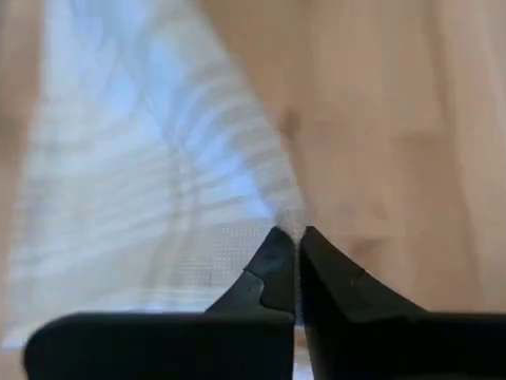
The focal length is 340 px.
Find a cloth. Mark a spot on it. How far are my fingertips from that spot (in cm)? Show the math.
Where the fingertips would meet: pixel (296, 249), depth ≈ 10.9 cm
Cloth: pixel (159, 190), depth ≈ 27.6 cm
Forward = object depth - fingertip depth = 27.6 - 10.9 = 16.7 cm
Right of the fingertips ≈ -9.4 cm
Down from the fingertips ≈ -1.9 cm
Straight-line distance = sqrt(forward^2 + right^2 + down^2) = sqrt(16.7^2 + (-9.4)^2 + (-1.9)^2) = 19.3 cm
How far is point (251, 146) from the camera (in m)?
0.28
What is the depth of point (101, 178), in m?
0.28
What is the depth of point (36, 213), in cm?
28.4
